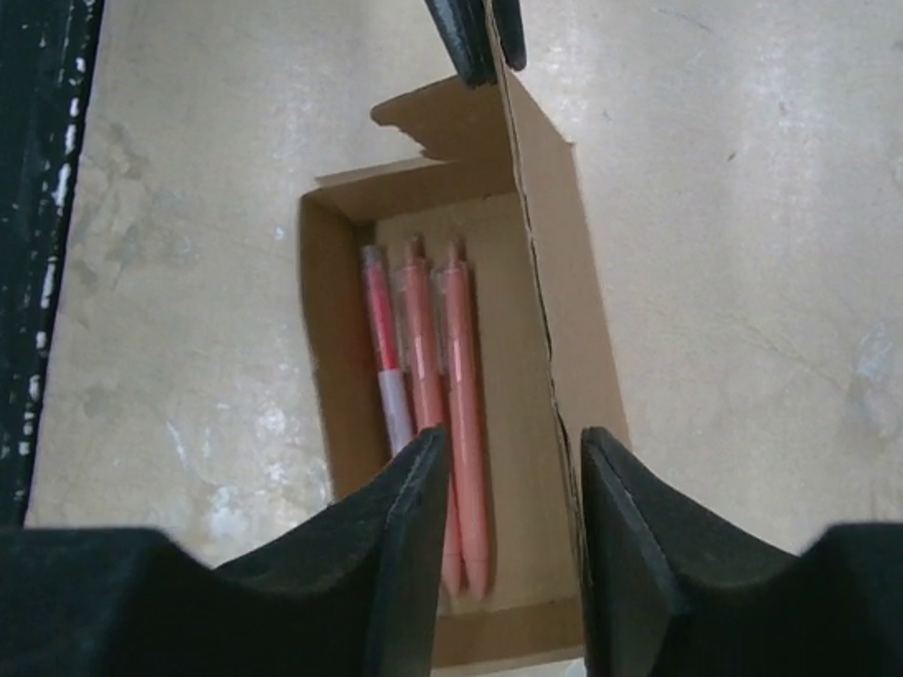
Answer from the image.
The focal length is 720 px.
The remaining forward travel before the fingers are even with the box near (x=489, y=189) is 6.7 inches.
The sideways correction needed to align the end effector with the box near (x=489, y=189) is 0.4 inches to the left.
